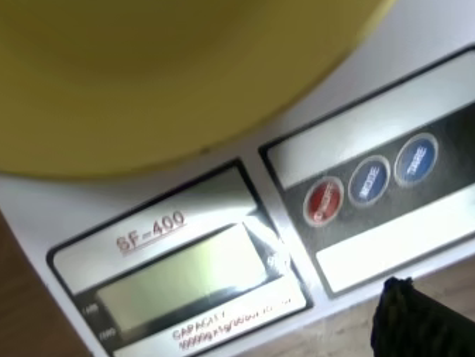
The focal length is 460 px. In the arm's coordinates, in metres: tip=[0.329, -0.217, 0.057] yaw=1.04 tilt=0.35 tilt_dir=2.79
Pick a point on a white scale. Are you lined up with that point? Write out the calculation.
White scale: pixel (196, 257)
Where the gripper would land: (186, 247)
Gap right in the image ≈ 0.003 m
Gap up in the image ≈ -0.004 m
Image right, in the arm's axes = (cos(yaw), sin(yaw)) = (cos(1.04), sin(1.04)) = (0.506, 0.862)
Image up, in the arm's axes = (-sin(yaw), cos(yaw)) = (-0.862, 0.506)
Move = gap right × image right + gap up × image up = 0.003 × (0.506, 0.862) + (-0.004) × (-0.862, 0.506) = (0.005, 0.001) m
Target = tip + move = (0.329, -0.217) + (0.005, 0.001) = (0.334, -0.216) m
Distance to move = √(0.005² + 0.001²) = 0.005 m
Lined up (within 0.02 m)? 0.005 < 0.02, so yes
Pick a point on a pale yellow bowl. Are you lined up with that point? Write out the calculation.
Pale yellow bowl: pixel (65, 38)
Where the gripper would land: (186, 247)
Gap right in the image ≈ -0.030 m
Gap up in the image ≈ 0.060 m
Image right, in the arm's axes = (cos(yaw), sin(yaw)) = (cos(1.04), sin(1.04)) = (0.506, 0.862)
Image up, in the arm's axes = (-sin(yaw), cos(yaw)) = (-0.862, 0.506)
Move = gap right × image right + gap up × image up = -0.030 × (0.506, 0.862) + 0.060 × (-0.862, 0.506) = (-0.067, 0.005) m
Target = tip + move = (0.329, -0.217) + (-0.067, 0.005) = (0.262, -0.212) m
Distance to move = √((-0.067)² + 0.005²) = 0.067 m
Lined up (within 0.02 m)? 0.067 ≥ 0.02, so no
